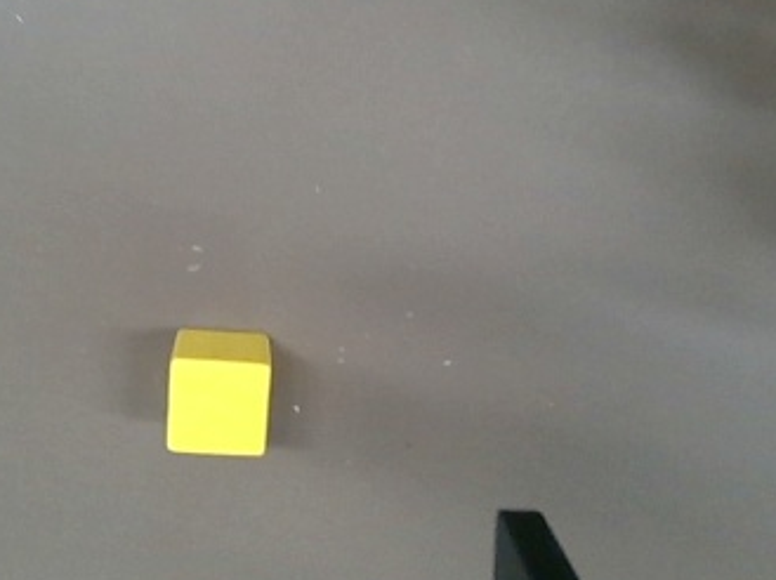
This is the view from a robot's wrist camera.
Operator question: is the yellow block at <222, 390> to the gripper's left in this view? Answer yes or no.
yes
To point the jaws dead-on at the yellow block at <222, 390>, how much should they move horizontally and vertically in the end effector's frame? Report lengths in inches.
0.9 left, then 2.7 down
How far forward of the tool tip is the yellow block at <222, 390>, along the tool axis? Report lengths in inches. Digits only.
11.3
